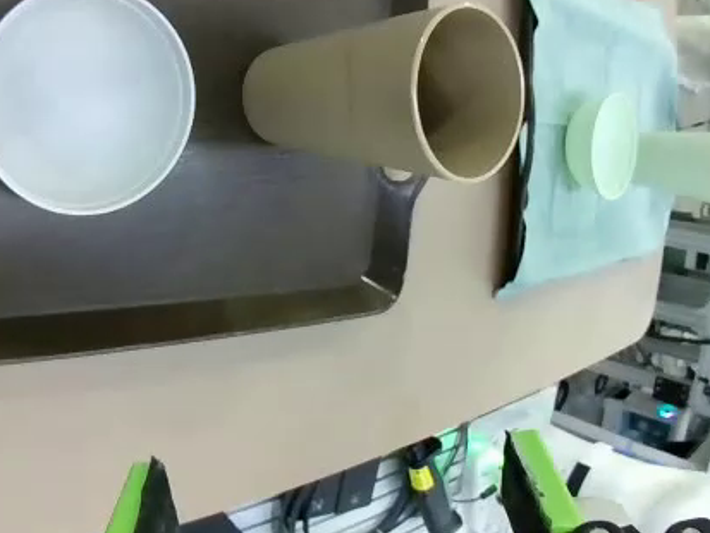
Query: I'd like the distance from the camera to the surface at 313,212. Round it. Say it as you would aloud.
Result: forty-eight centimetres
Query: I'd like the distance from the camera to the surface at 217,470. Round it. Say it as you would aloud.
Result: forty-seven centimetres
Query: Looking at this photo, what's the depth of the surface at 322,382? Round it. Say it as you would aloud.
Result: fifty-four centimetres
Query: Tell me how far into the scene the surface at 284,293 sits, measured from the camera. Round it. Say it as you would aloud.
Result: forty-eight centimetres
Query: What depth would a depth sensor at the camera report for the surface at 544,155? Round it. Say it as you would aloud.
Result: sixty-two centimetres
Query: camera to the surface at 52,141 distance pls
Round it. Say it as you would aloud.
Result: thirty centimetres
